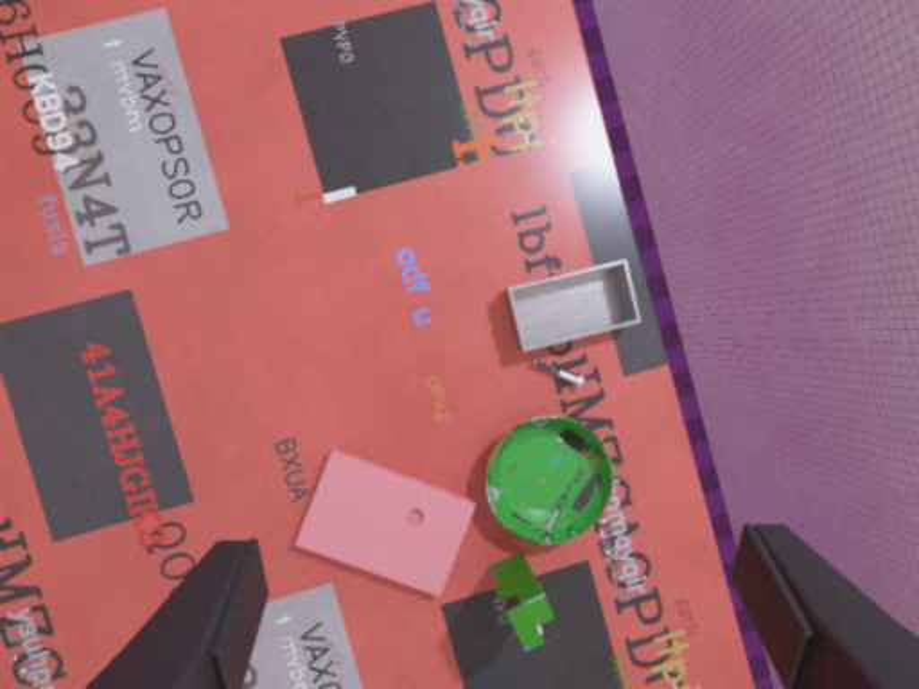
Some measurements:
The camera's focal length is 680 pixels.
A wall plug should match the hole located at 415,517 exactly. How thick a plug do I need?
1.1 centimeters

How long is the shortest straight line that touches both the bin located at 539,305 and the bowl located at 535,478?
4.3 centimeters

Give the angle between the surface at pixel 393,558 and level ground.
0°

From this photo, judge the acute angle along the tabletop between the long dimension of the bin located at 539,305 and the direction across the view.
14°

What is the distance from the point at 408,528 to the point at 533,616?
10.0 centimeters

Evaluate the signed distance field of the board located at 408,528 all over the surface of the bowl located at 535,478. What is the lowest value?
1.0 centimeters

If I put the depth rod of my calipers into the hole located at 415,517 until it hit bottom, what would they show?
0.5 centimeters

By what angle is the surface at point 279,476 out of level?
0°

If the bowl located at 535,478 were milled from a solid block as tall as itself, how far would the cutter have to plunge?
2.0 centimeters

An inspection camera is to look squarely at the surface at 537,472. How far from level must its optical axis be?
90°

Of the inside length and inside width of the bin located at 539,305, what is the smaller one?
3.7 centimeters

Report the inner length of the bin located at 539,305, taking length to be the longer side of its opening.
7.4 centimeters

